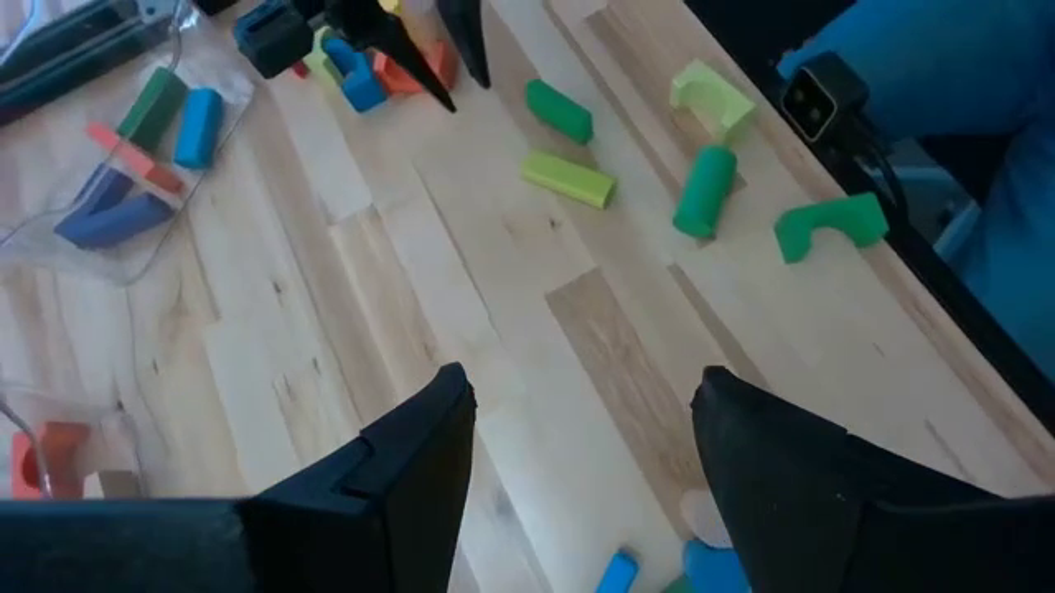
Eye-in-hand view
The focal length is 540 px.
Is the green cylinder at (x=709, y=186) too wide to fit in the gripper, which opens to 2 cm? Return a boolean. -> true
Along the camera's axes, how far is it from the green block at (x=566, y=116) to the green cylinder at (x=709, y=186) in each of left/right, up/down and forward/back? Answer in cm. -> right 10.0; down 6.2; back 3.5
